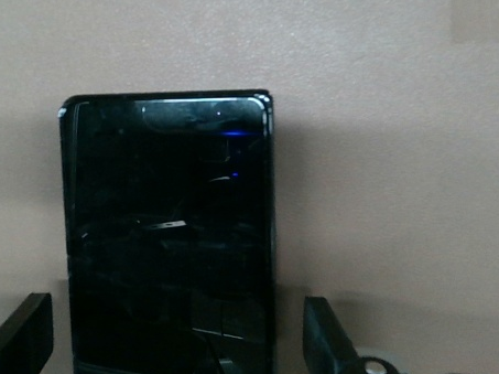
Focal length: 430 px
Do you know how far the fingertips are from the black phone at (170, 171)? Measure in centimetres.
5.9
